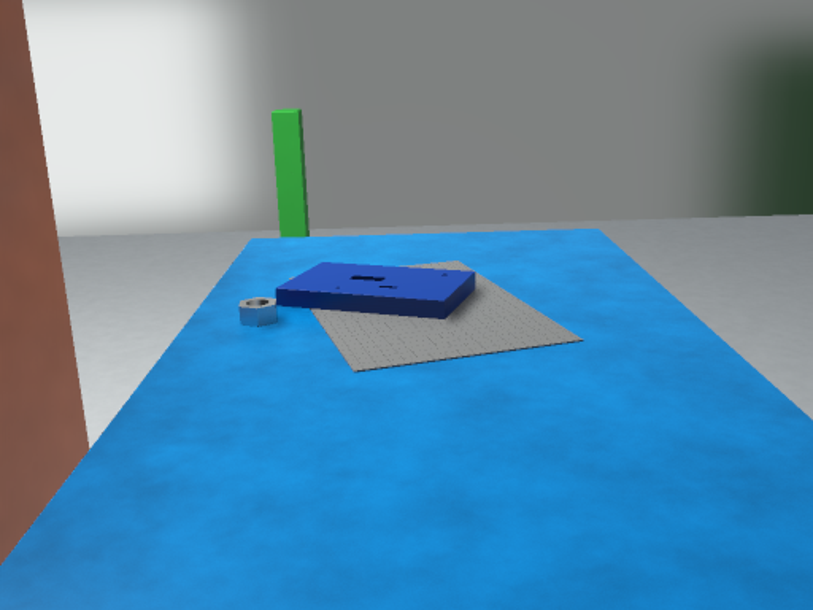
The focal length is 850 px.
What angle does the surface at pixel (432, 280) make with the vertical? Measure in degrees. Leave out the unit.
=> 90
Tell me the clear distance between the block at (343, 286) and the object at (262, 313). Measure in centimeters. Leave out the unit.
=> 3.0
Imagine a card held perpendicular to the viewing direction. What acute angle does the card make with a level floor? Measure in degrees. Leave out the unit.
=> 73
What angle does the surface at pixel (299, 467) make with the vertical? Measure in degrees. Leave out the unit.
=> 90
